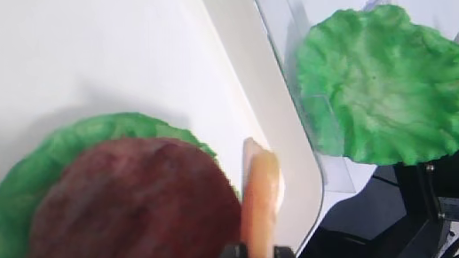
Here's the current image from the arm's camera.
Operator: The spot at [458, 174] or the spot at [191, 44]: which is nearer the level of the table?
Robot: the spot at [191, 44]
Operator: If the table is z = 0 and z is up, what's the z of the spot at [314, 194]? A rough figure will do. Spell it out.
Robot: two centimetres
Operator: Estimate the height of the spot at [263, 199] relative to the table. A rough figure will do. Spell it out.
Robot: ten centimetres
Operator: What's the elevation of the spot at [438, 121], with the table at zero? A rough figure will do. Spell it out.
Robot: eight centimetres
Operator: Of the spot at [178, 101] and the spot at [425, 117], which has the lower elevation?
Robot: the spot at [178, 101]
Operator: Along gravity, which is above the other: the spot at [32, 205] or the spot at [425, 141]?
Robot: the spot at [425, 141]
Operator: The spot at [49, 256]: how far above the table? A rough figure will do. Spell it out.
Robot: four centimetres
